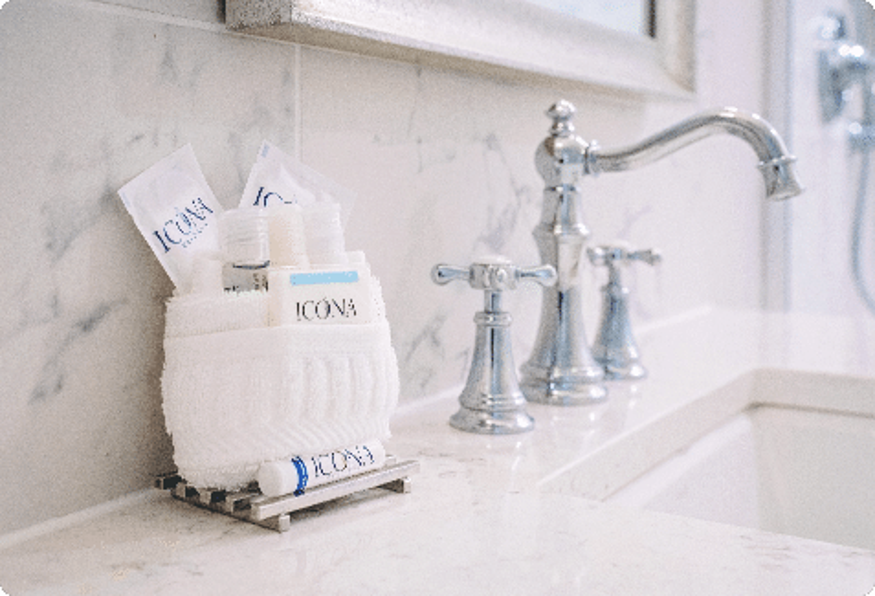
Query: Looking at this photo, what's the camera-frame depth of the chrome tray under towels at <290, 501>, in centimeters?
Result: ~66.2cm
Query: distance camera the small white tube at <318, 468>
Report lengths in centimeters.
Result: ~67.5cm
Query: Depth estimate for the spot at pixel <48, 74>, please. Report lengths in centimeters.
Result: ~65.7cm
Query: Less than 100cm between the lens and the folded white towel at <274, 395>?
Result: yep
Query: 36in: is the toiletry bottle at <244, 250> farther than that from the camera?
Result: nope
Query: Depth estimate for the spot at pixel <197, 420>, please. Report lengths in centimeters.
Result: ~65.6cm
